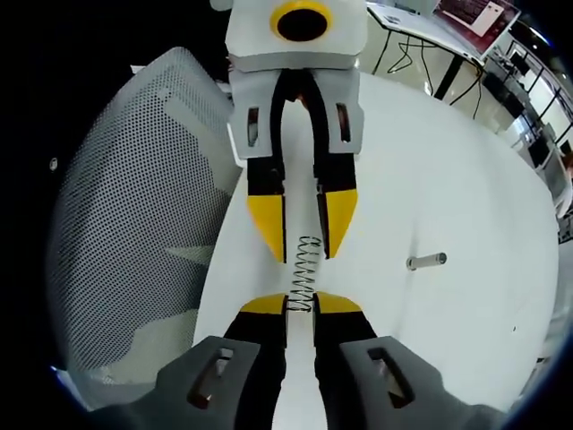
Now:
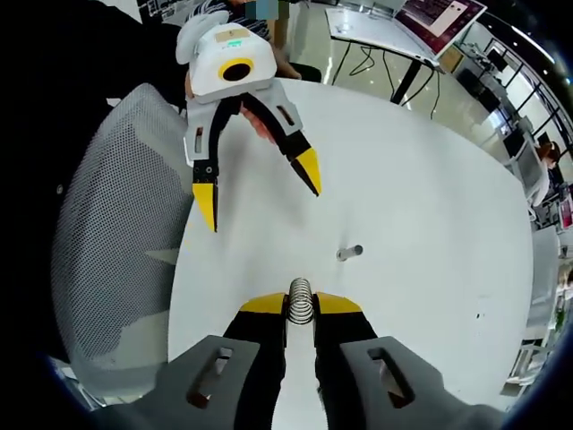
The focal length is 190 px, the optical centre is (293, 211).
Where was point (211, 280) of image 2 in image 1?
[253, 289]
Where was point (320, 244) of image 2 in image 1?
[386, 252]
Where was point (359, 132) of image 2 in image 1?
[420, 128]
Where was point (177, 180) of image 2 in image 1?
[216, 165]
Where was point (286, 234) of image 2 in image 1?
[349, 238]
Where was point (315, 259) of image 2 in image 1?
[380, 269]
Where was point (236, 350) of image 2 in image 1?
on the gripper
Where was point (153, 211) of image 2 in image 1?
[184, 201]
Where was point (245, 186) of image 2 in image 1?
[301, 178]
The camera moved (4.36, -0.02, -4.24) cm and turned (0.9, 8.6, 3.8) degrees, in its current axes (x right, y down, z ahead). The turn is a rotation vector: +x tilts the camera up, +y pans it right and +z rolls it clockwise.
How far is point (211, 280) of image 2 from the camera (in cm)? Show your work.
Same point in image 1: (253, 289)
Lens distortion: too large to triangulate
Depth ≈ 22.7 cm
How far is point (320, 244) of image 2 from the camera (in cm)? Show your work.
Same point in image 1: (386, 252)
Lens distortion: too large to triangulate
Depth ≈ 25.2 cm
